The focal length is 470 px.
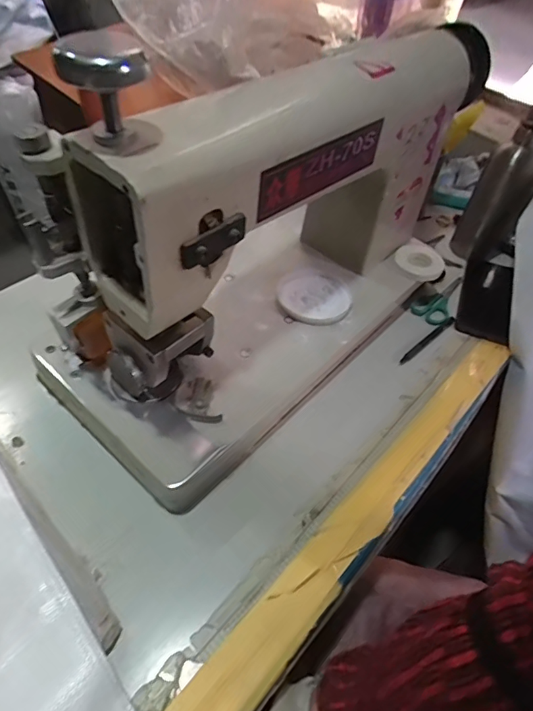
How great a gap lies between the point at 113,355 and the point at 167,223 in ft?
0.56

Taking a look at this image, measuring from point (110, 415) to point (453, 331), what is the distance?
45.6 centimetres

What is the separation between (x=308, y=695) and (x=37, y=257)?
436 mm

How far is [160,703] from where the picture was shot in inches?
13.82

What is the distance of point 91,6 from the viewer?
160.0 cm

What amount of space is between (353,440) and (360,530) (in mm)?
106

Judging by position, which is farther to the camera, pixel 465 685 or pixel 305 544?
pixel 305 544

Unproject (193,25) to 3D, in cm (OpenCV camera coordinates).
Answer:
(-14.7, -66.0, 94.1)

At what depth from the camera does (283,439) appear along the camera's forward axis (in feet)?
1.68

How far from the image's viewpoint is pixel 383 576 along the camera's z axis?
0.57 m

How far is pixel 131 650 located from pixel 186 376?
24.1 cm

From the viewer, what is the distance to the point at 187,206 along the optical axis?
32.2 cm

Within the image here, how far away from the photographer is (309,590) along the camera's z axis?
15.99 inches

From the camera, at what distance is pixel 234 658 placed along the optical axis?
0.37 meters

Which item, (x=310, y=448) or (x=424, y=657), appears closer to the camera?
(x=424, y=657)

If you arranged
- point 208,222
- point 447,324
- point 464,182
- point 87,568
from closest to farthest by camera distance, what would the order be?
point 208,222
point 87,568
point 447,324
point 464,182

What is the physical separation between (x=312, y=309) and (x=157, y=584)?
0.34 m

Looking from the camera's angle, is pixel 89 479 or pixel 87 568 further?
pixel 89 479

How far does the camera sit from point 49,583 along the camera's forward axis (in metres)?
0.37

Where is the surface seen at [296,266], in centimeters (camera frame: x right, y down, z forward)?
(3.9, -11.6, 61.4)

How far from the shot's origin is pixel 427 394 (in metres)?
0.57

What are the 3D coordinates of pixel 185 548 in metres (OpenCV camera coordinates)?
(-0.074, 0.176, 0.429)

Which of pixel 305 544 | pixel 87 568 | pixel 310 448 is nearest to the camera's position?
pixel 87 568
